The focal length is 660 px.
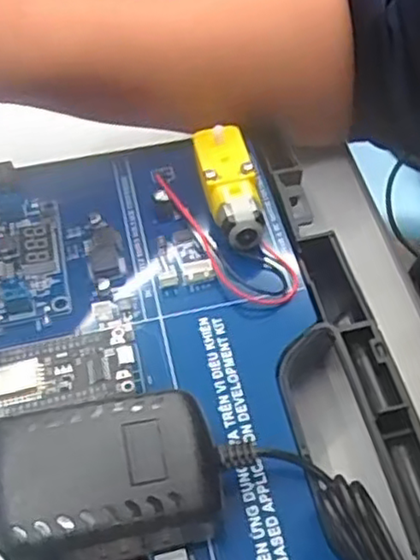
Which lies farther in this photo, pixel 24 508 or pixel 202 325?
pixel 202 325

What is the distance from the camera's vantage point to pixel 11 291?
0.966ft

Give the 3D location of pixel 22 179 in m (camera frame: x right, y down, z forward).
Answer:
(-0.087, -0.046, 0.326)

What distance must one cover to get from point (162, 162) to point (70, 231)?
57 mm

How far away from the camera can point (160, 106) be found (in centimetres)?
32.0

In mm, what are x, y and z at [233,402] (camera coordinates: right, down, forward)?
(10, 49, 259)

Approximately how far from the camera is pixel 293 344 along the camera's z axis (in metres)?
0.27

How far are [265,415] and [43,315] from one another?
10.4cm

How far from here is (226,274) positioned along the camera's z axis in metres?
0.29

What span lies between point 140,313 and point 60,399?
56 millimetres

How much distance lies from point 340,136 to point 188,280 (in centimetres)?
14.6

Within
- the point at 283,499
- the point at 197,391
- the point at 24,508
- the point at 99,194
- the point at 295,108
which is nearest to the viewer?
the point at 24,508

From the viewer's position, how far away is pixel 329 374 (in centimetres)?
30.6

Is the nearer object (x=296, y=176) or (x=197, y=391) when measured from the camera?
(x=197, y=391)

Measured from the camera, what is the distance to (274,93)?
1.130ft

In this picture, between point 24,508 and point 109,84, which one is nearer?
point 24,508

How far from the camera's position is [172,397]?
22.6 centimetres

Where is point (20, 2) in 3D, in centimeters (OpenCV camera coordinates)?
(-7.1, -10.5, 27.2)

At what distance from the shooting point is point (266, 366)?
0.881 feet

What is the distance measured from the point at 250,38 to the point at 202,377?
0.16m

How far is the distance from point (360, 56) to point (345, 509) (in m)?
0.22

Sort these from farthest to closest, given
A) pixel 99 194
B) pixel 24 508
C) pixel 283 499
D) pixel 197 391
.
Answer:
pixel 99 194 → pixel 197 391 → pixel 283 499 → pixel 24 508

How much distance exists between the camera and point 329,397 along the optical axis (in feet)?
0.98
